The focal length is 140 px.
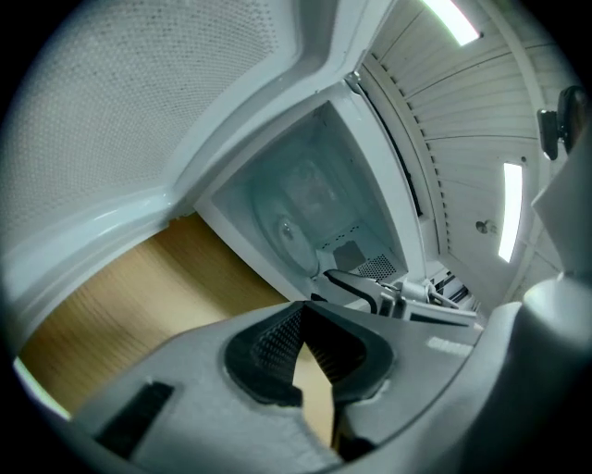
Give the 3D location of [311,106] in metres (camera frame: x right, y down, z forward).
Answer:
(0.012, -0.127, 0.107)

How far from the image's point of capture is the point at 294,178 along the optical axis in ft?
1.241

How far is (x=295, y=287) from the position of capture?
20.8 centimetres

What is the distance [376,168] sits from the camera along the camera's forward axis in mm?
135

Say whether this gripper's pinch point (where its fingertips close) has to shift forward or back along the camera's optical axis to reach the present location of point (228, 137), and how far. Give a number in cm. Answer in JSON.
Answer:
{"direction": "back", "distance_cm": 2.5}

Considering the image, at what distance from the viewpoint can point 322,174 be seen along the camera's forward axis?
1.229ft

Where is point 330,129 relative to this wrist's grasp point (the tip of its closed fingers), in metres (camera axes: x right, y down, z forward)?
(0.037, -0.204, 0.056)

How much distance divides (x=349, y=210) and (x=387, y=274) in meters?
0.238

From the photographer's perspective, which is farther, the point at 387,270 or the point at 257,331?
the point at 387,270

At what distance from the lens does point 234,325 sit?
6.7cm

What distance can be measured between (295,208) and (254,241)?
0.251 metres

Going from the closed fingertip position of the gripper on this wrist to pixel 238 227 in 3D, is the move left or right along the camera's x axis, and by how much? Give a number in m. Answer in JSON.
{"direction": "left", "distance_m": 0.085}

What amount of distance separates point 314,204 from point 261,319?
377mm

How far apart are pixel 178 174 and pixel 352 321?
0.165m

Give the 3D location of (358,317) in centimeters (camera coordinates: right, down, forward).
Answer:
(3.7, 5.1, 7.6)

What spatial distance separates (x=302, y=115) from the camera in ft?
0.368

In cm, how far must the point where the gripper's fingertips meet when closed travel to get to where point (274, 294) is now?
11.3

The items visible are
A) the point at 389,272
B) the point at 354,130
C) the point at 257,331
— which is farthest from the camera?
the point at 389,272

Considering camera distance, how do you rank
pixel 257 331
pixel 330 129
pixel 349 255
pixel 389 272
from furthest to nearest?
pixel 349 255, pixel 389 272, pixel 330 129, pixel 257 331

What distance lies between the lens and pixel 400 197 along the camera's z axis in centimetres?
15.0

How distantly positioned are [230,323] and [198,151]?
4.83 inches

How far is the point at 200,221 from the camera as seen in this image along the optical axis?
0.523 feet

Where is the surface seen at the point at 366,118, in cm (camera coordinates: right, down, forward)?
(7.0, -12.1, 11.1)

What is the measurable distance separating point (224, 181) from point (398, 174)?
0.200 meters

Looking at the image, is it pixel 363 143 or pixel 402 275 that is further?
pixel 402 275

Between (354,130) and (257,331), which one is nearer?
(257,331)

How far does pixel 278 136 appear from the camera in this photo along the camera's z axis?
0.126m
